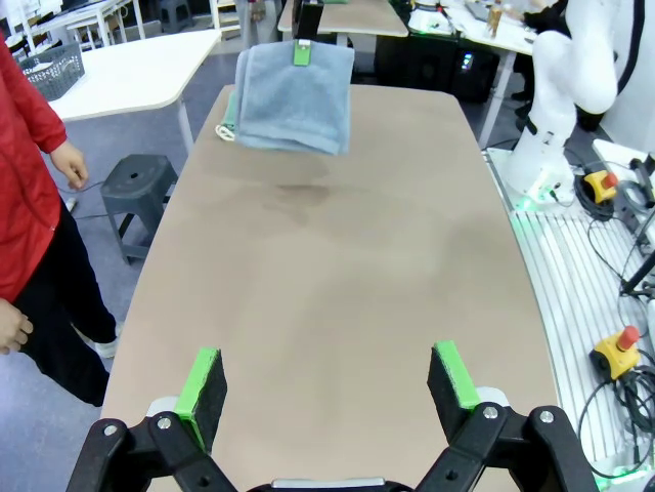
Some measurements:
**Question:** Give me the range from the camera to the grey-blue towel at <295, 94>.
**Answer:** Somewhere near 52.2 centimeters.

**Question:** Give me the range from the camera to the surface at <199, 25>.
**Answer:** Somewhere near 345.3 centimeters.

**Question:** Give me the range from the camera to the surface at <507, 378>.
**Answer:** Somewhere near 42.9 centimeters.

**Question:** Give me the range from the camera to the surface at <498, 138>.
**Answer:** Somewhere near 225.3 centimeters.

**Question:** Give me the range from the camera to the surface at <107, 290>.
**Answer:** Somewhere near 150.3 centimeters.

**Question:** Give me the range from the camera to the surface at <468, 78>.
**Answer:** Somewhere near 242.9 centimeters.

